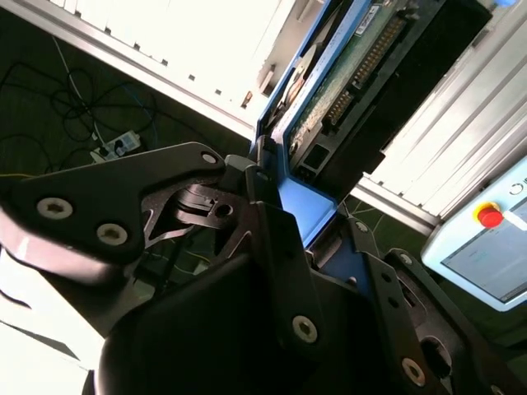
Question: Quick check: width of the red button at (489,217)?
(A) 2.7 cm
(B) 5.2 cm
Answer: A

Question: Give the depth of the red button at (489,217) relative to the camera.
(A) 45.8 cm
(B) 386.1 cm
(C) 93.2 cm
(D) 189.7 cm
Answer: A

